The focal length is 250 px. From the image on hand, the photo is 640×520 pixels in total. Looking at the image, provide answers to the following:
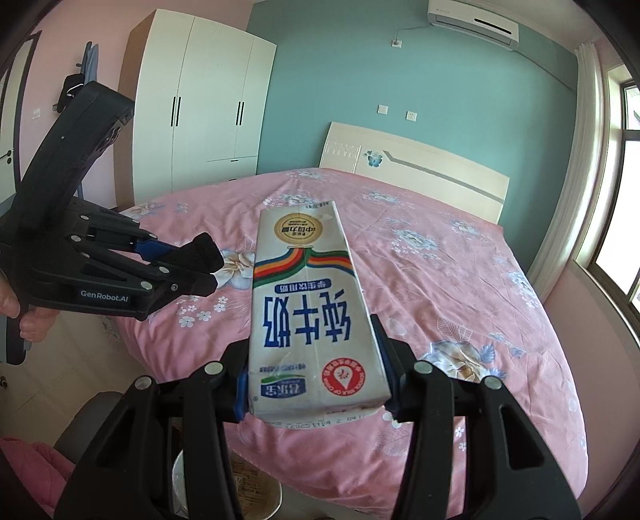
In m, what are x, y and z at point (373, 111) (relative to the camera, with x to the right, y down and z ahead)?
(0.524, -1.413, 1.948)

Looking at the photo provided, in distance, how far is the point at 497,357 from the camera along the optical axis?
44.4cm

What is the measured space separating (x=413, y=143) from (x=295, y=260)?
2.21 m

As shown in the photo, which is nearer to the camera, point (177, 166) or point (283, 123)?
point (177, 166)

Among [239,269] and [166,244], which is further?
[239,269]

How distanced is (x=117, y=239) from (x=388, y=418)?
1.339 feet

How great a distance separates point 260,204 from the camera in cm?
106.2

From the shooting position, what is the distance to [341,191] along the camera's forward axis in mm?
1586

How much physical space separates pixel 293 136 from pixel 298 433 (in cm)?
268.0

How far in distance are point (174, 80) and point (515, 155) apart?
9.676 feet

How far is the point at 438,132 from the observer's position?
1759mm

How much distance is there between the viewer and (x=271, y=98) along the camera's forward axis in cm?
231.9

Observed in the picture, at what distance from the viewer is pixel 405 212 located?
1416 millimetres

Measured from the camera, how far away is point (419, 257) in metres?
0.86

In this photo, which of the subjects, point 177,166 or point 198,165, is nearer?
point 177,166

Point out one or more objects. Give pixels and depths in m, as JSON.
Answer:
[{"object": "white milk carton", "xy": [308, 304], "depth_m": 0.097}]

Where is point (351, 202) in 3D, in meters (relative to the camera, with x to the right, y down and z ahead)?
(0.194, -0.343, 1.369)

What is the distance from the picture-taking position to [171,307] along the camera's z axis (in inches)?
17.16
